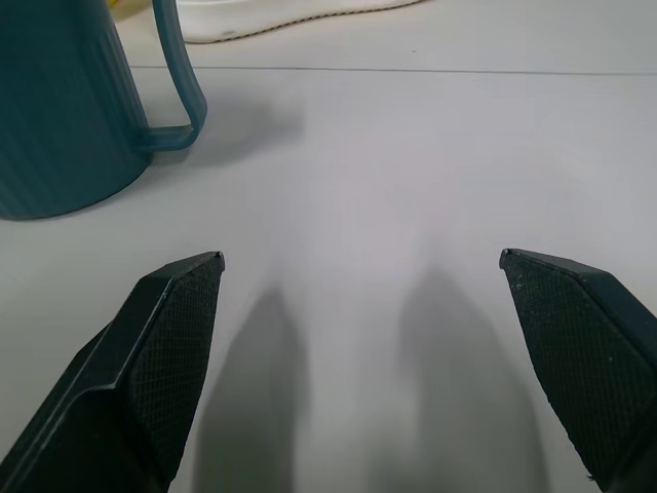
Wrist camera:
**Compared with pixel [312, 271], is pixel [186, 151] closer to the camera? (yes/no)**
no

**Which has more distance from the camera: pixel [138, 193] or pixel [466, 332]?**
pixel [138, 193]

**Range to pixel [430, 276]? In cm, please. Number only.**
13.6

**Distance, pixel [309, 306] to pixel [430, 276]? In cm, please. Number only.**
4.2

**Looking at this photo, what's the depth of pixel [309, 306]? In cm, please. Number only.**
13.0

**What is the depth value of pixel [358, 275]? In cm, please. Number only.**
13.8

